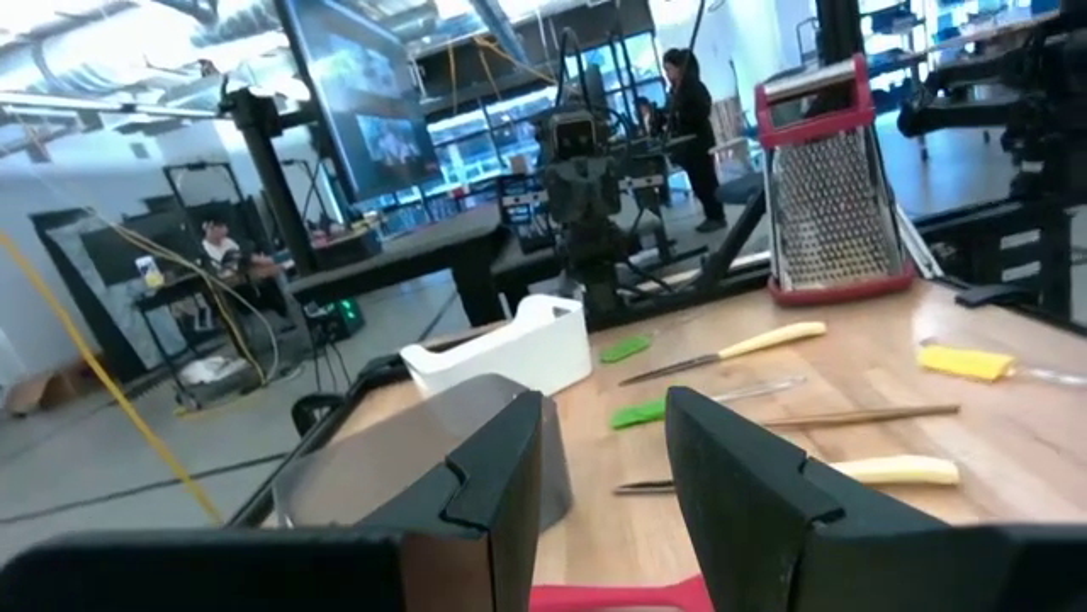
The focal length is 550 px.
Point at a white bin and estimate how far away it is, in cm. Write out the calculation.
Location: (534, 351)
Endpoints: (422, 393), (584, 327)
Size in pixels = √((584 - 422)² + (393 - 327)²) = 175 px
Actual size ≈ 18.6 cm
Depth = focal length · actual size / size in pixels = 550 · 18.6 / 175 = 58.5 cm
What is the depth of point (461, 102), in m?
4.655
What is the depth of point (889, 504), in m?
0.062
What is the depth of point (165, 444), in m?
3.561
